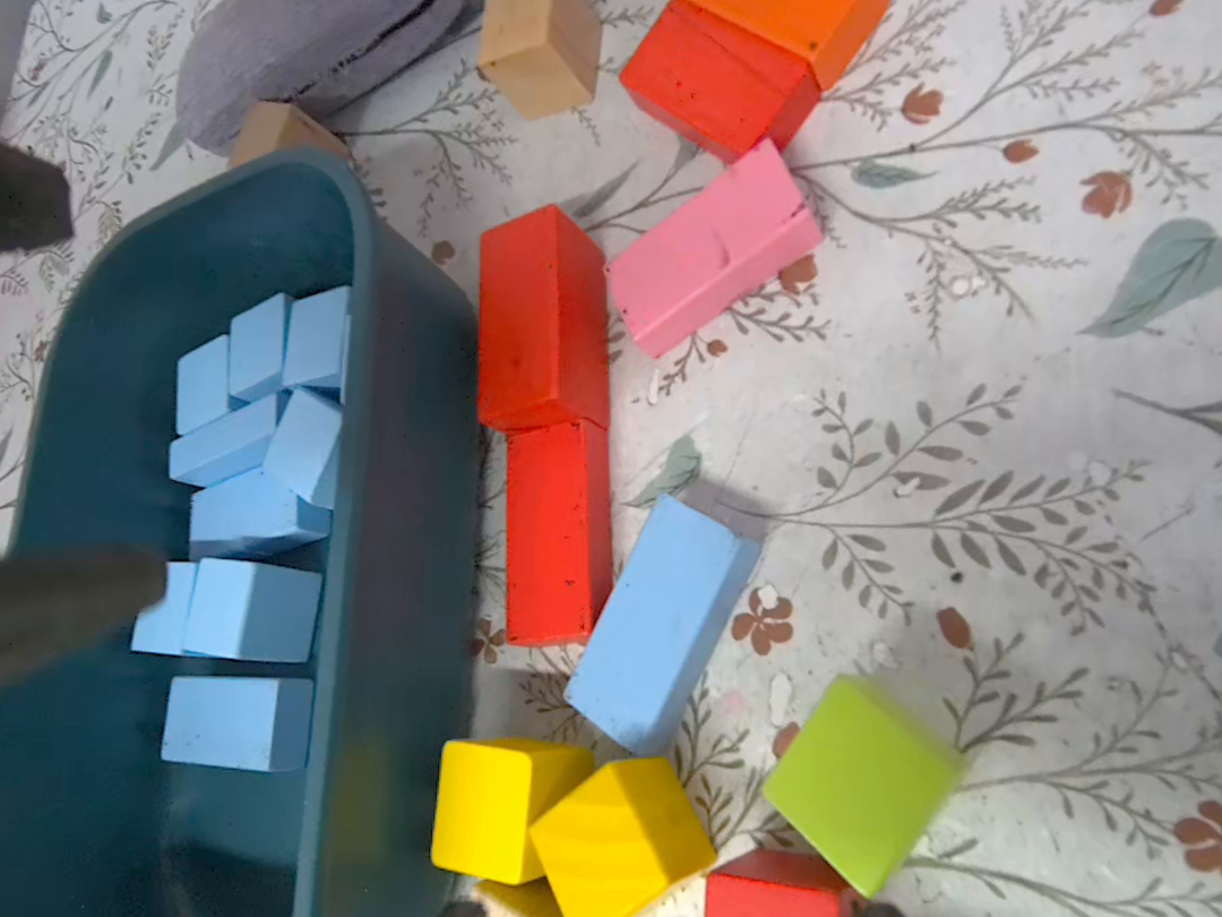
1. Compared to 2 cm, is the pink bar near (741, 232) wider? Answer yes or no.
yes
